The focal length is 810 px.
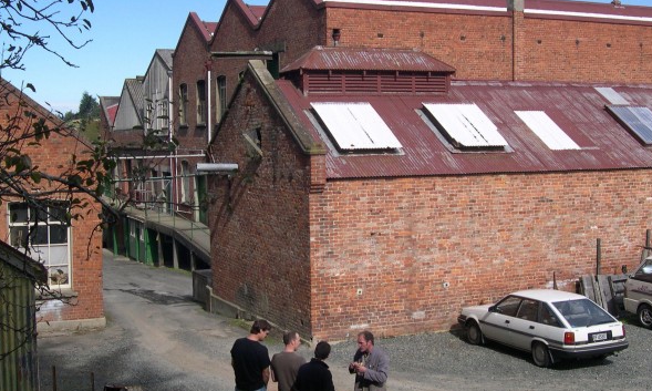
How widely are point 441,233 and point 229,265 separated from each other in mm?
6210

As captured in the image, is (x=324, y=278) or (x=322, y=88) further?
(x=322, y=88)

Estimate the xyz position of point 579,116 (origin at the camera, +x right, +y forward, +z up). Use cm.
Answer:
(692, 2215, 215)

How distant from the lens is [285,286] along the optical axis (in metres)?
18.0

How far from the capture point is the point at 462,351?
16.4 meters

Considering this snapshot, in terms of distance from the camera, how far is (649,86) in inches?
1012

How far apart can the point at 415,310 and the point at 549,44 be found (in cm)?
1496

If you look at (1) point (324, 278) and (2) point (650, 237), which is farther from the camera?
(2) point (650, 237)

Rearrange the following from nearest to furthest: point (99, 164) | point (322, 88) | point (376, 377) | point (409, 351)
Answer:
point (99, 164)
point (376, 377)
point (409, 351)
point (322, 88)

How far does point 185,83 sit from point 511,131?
73.0 feet

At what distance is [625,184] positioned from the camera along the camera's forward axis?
1990 centimetres

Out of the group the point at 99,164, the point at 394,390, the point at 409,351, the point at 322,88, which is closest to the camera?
the point at 99,164

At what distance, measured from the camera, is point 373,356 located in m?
9.96

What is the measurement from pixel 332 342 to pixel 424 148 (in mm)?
4925

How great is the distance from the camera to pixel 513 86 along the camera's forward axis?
23.4 m

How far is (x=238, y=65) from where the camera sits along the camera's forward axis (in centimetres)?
3244

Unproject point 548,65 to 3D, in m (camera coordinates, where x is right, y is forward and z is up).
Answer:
(7.92, 28.83, 4.61)

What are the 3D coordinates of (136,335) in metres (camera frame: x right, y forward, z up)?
(-4.44, 18.82, -3.27)

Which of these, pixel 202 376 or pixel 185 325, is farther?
pixel 185 325

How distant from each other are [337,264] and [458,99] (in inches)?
279

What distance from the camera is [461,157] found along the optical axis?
18479mm

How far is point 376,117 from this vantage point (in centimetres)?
1928

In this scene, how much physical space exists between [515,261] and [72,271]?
1044cm
